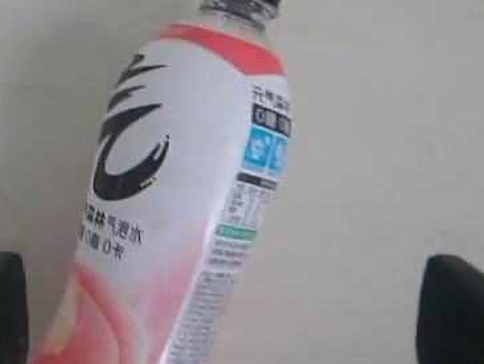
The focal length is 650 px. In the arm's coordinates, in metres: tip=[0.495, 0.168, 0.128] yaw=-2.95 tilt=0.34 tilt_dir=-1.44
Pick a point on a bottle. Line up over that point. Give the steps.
Bottle: at (195, 133)
Going straight down, the gripper lands at: (214, 222)
Error right in the picture ≈ -0.007 m
Error up in the picture ≈ 0.029 m
Picture right, in the arm's axes = (cos(yaw), sin(yaw)) = (cos(-2.95), sin(-2.95)) = (-0.982, -0.190)
Picture up, in the arm's axes = (-sin(yaw), cos(yaw)) = (0.190, -0.982)
Move = error right × picture right + error up × picture up = -0.007 × (-0.982, -0.190) + 0.029 × (0.190, -0.982) = (0.012, -0.027) m
Goal = tip + move = (0.495, 0.168) + (0.012, -0.027) = (0.507, 0.141) m
Length of the move = √(0.012² + (-0.027)²) = 0.030 m
Already lined up (within 0.02 m)? 0.030 ≥ 0.02, so no
